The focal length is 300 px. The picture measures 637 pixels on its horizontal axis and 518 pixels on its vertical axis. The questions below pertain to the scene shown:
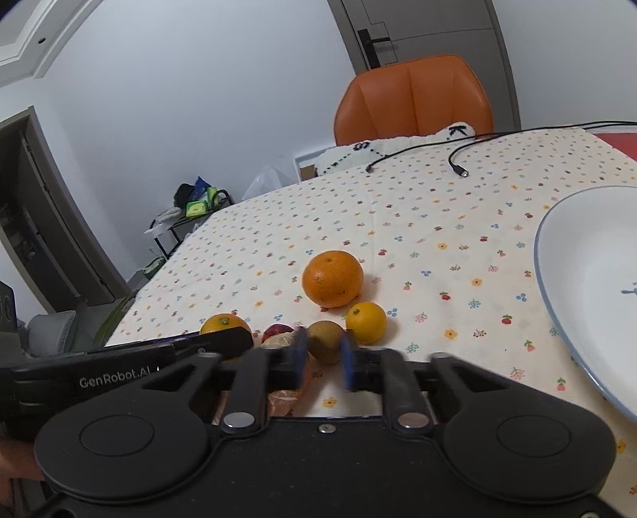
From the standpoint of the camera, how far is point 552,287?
0.389ft

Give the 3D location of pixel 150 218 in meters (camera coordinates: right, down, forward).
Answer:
(-1.431, -0.364, 2.076)

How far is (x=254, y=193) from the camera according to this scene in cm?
157.3

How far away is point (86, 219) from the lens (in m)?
2.054

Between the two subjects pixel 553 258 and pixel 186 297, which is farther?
pixel 186 297

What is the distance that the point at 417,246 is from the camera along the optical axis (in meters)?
0.243

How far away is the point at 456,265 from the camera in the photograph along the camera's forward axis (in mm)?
208

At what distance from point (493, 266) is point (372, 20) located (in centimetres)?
159.7

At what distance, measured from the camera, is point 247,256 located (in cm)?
34.1

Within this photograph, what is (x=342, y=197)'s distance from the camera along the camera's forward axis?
1.270 feet

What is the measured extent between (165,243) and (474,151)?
86.89 inches

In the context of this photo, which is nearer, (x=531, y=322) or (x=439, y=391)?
(x=439, y=391)

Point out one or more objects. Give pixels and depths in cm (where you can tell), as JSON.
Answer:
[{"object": "brown-green kiwi", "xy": [325, 340], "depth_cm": 15.3}, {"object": "peeled tangerine", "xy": [278, 340]}, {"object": "white bowl", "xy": [589, 259]}, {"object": "small orange", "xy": [366, 322], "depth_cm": 17.2}]

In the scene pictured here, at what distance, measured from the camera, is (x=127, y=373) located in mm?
101

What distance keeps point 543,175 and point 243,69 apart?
168.7 centimetres

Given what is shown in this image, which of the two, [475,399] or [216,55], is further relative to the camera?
[216,55]

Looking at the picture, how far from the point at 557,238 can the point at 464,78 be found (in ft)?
2.279

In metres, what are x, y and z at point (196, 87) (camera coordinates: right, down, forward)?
(-0.805, -1.079, 1.471)
